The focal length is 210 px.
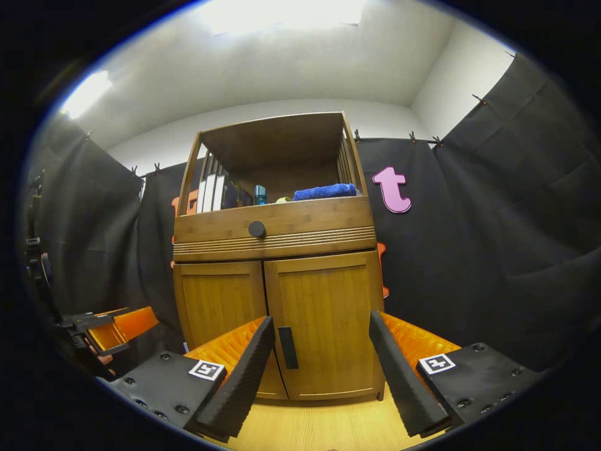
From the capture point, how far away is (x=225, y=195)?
65.5 cm

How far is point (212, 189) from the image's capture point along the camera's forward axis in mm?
647

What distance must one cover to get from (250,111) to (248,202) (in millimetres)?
1807

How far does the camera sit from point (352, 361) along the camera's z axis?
0.39 m

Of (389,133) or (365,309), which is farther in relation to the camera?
(389,133)

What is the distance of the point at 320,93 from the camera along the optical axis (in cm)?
192.9

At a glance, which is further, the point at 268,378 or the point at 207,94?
the point at 207,94

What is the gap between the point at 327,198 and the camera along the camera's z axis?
1.847 ft

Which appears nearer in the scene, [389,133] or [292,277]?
[292,277]

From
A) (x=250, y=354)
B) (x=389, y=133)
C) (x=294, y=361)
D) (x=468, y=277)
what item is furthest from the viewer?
(x=389, y=133)

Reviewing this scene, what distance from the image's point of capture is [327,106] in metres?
1.93

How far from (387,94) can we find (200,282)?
2.82 metres

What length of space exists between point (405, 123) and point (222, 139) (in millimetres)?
2070

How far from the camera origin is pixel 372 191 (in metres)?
1.00

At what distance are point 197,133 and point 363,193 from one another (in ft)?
2.54

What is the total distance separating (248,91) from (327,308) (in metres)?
2.60

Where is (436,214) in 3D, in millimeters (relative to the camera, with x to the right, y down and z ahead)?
(748, -74, 922)

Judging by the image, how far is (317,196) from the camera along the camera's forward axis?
565 millimetres

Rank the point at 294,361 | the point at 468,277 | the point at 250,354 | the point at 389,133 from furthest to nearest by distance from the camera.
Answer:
the point at 389,133 → the point at 468,277 → the point at 294,361 → the point at 250,354

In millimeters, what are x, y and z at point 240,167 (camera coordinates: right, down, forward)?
(-324, -351, 1002)

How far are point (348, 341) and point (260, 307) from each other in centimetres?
24.1

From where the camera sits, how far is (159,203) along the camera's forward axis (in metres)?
1.10

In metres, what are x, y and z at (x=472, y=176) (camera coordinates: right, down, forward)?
(0.990, -0.334, 0.811)
